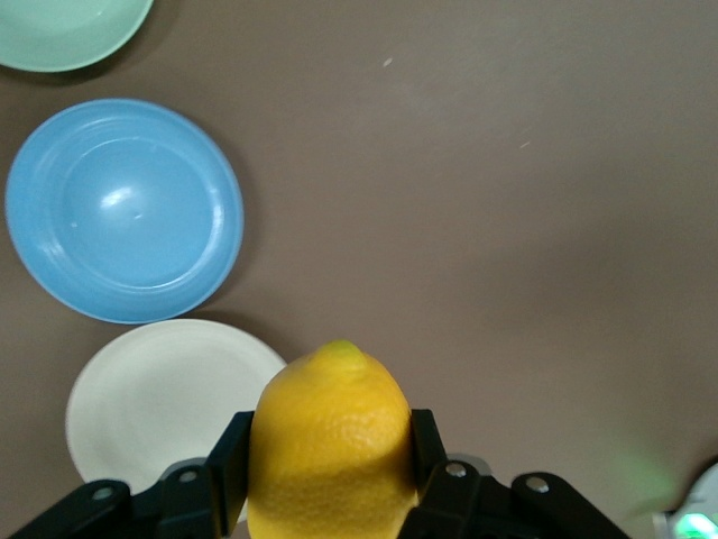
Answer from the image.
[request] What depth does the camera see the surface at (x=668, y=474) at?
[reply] 0.531 metres
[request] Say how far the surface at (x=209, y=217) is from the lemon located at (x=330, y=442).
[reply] 0.313 metres
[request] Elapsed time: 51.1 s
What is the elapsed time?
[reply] 51.1 seconds
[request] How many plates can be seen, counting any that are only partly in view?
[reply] There are three plates.
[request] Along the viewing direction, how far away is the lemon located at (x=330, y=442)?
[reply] 0.135 metres
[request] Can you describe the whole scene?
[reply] A black gripper reaches in from the bottom of the view with a yellow lemon between its jaws. Green, blue and white plates are lined up along the left side of a plain brownish surface. The right side is mostly empty, apart from a partly visible object with a glowing green light in the bottom corner.
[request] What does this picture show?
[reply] A black robotic gripper holds a yellow lemon above a brownish surface with three plates in different colours.
